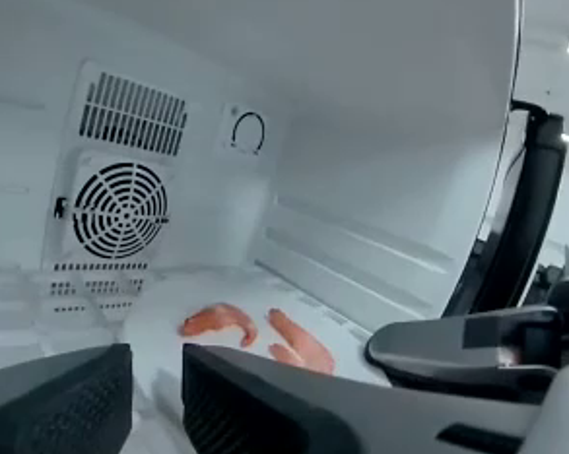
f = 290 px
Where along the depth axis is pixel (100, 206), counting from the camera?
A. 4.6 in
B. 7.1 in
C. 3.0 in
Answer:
B. 7.1 in
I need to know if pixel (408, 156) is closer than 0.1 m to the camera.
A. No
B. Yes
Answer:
A. No
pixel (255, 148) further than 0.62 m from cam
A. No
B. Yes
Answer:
A. No
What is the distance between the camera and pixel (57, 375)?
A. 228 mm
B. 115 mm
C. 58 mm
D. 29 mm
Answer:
C. 58 mm
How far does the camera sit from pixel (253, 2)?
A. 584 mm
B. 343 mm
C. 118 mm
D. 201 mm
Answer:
C. 118 mm
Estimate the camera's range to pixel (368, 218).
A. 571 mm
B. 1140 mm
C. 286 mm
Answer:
C. 286 mm
